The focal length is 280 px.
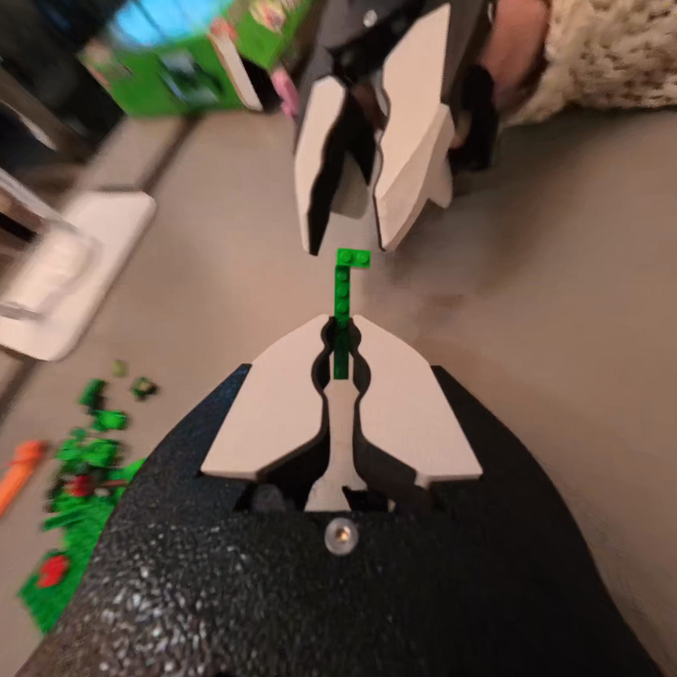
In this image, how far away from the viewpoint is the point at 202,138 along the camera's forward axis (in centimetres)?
37.9

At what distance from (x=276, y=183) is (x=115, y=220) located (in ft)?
0.748

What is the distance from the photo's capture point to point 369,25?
13.1cm

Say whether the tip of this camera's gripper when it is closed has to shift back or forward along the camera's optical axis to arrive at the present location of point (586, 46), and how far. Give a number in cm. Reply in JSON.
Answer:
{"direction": "forward", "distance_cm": 2.1}

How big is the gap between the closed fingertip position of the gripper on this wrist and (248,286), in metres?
0.142

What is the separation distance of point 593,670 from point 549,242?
21.1 centimetres

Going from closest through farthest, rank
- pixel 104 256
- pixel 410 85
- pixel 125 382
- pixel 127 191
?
pixel 410 85 → pixel 125 382 → pixel 104 256 → pixel 127 191

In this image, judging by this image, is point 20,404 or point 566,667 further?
point 20,404

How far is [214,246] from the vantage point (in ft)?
0.950

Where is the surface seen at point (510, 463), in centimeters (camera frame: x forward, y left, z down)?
(6.6, -4.0, 2.9)

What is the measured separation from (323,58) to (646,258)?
0.215 m

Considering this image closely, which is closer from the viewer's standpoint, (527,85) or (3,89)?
(527,85)

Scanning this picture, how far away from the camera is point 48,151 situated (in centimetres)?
265.5

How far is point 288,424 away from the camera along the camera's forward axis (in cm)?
7.4

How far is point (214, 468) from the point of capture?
64 millimetres

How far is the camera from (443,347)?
18.2cm

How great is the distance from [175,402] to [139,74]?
0.455 meters

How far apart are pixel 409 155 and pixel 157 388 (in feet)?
0.829

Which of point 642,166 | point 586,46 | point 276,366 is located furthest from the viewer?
point 642,166

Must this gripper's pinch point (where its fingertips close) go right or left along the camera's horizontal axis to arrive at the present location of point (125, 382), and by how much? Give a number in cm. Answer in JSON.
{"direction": "left", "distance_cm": 19.4}

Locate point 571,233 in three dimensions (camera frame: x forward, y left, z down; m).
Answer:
(0.184, -0.151, -0.068)

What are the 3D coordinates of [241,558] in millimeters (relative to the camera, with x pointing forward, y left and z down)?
(47, 16, 36)

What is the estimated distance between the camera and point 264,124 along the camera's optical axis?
346 millimetres

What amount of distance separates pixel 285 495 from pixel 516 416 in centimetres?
14.0

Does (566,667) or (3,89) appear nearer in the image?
(566,667)

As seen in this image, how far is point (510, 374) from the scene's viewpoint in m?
0.164

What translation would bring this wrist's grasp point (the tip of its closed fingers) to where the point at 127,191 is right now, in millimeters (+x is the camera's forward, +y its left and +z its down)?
(244, 289, -192)
